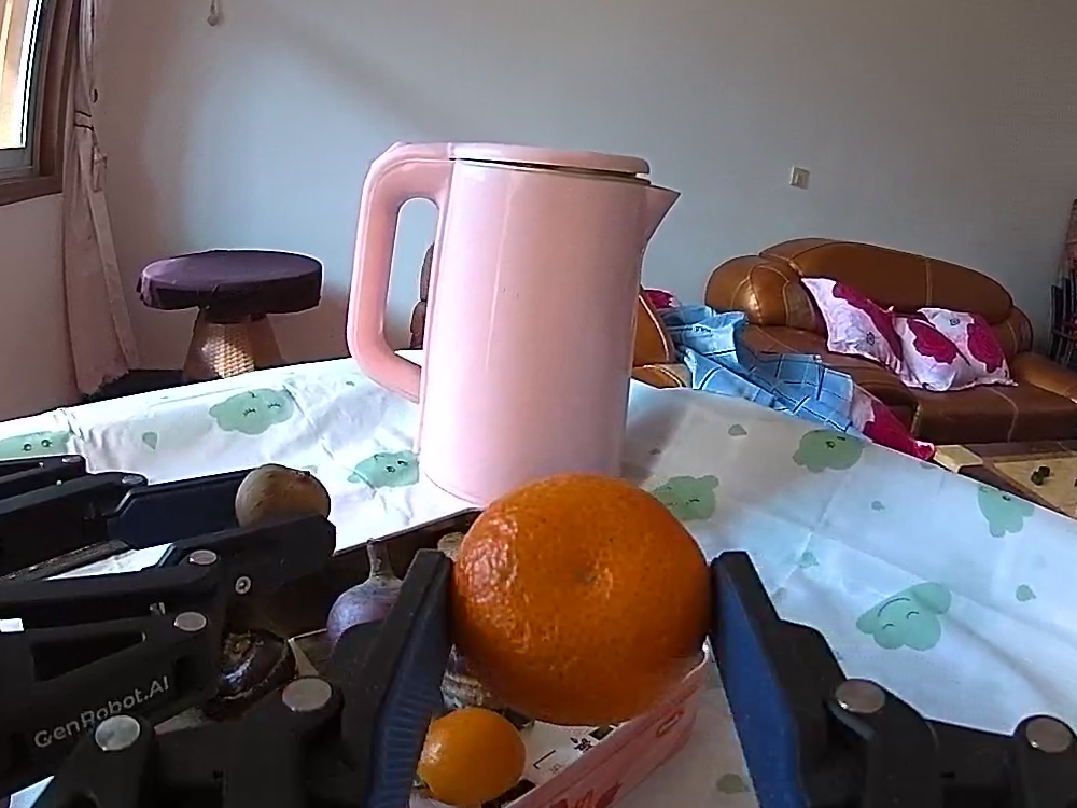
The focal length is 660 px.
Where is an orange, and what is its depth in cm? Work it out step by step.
Position in the image: (578, 585)
Edges: (451, 599), (710, 599)
Span in pixels = 710 - 451 = 259 px
Real span: about 4.3 cm
Distance from the camera = focal length * real span / span in pixels = 660 * 4.3 / 259 = 11.0 cm
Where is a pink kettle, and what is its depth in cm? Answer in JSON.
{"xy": [518, 386], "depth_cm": 37.9}
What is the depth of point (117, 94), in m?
1.81
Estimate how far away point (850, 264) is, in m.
2.72
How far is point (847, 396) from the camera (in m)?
1.52
